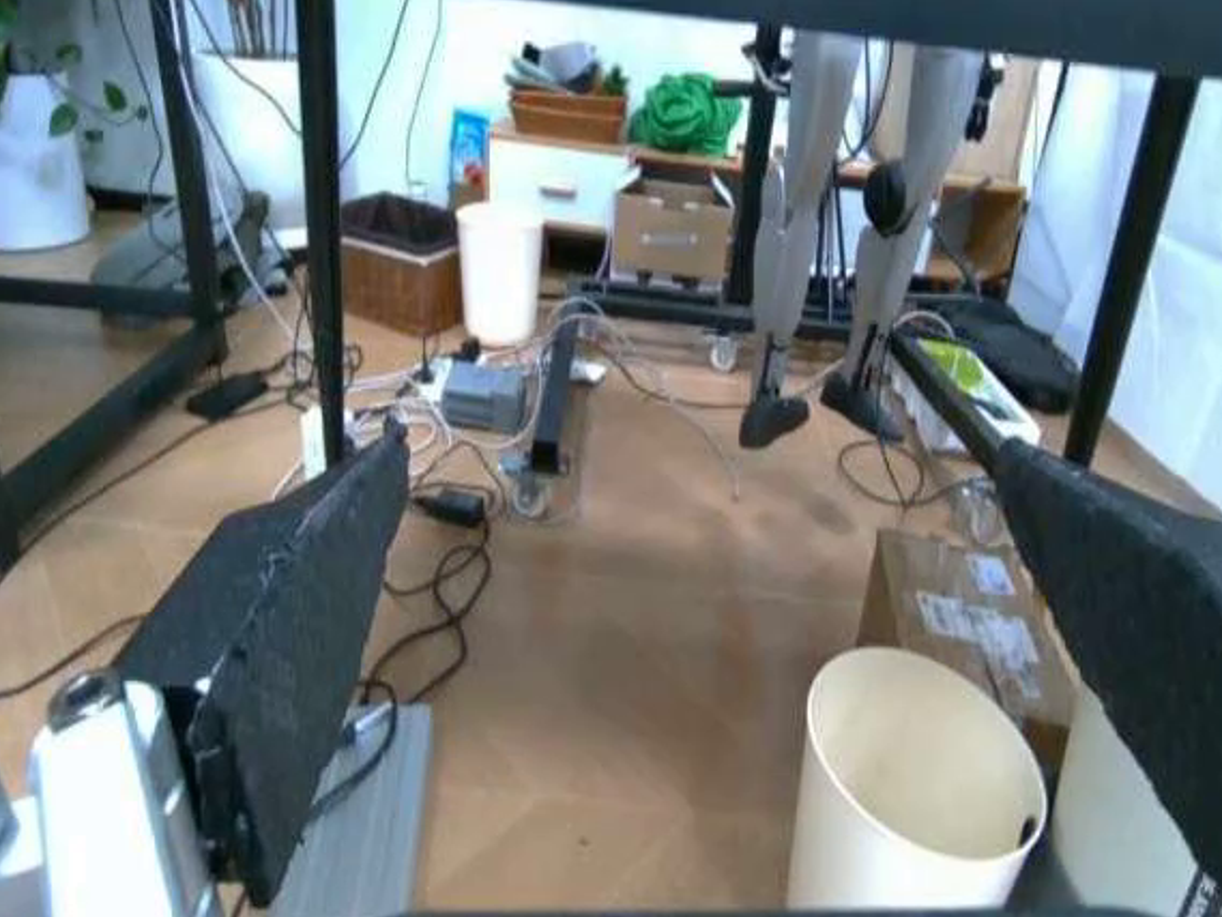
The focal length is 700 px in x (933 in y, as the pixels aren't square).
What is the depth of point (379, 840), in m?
0.81
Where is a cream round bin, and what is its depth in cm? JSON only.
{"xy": [915, 806], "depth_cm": 79.1}
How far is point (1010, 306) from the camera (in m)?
2.35
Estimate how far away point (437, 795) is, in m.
0.91
